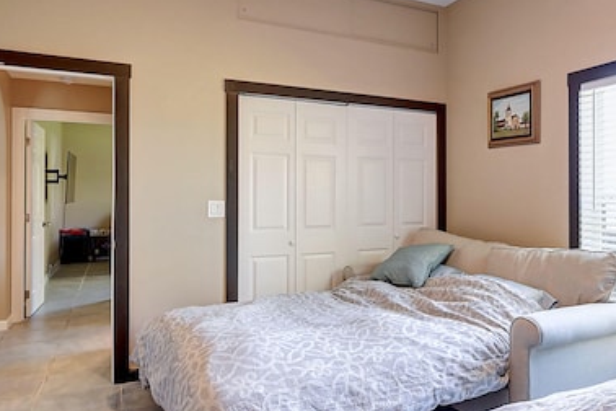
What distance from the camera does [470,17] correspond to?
157 inches

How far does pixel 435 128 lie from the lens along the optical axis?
4335mm

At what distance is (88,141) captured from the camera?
10.3 metres

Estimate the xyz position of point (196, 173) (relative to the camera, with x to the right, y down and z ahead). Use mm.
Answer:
(-752, -229, 3647)

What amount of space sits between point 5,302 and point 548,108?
4.89 m

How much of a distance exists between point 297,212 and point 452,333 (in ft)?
5.89

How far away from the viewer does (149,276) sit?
3.57 metres

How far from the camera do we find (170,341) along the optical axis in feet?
8.56

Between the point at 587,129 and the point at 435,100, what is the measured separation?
61.2 inches

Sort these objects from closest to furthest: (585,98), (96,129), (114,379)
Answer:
(585,98)
(114,379)
(96,129)

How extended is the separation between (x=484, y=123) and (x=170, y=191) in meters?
2.42

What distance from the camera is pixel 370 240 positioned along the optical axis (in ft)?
13.6

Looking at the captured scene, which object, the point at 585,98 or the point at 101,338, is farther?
the point at 101,338

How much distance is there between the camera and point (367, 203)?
162 inches

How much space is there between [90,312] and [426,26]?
4.35 metres

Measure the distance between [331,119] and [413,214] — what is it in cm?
109

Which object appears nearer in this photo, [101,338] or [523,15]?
[523,15]

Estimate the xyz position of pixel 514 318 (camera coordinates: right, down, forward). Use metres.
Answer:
(1.04, 0.57, 2.42)

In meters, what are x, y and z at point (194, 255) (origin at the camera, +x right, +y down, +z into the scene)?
(-0.76, 0.34, 3.66)

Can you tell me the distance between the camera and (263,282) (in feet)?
12.6

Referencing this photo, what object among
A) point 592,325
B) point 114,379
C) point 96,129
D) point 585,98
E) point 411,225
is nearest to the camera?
point 592,325

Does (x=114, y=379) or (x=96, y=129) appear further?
(x=96, y=129)

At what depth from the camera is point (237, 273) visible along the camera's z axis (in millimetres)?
3730
